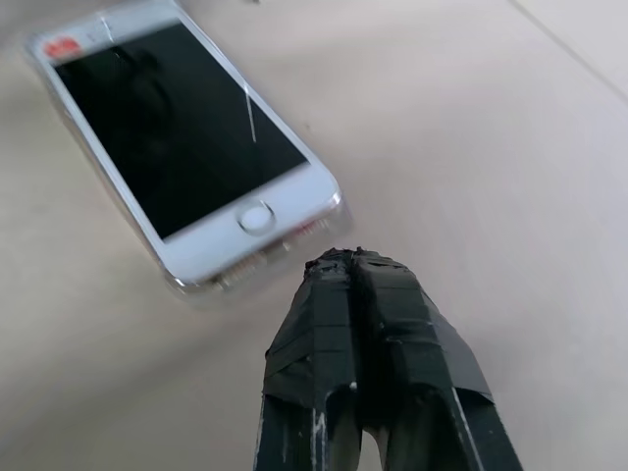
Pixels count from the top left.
The image puts point 291,130 at a depth of 0.15 m.
From the lens, point 588,352 is about 0.12 m away.
Of point 283,235 and point 69,60, nearest the camera position is point 283,235.
The distance between the lens and point 168,238 is 0.12 m.
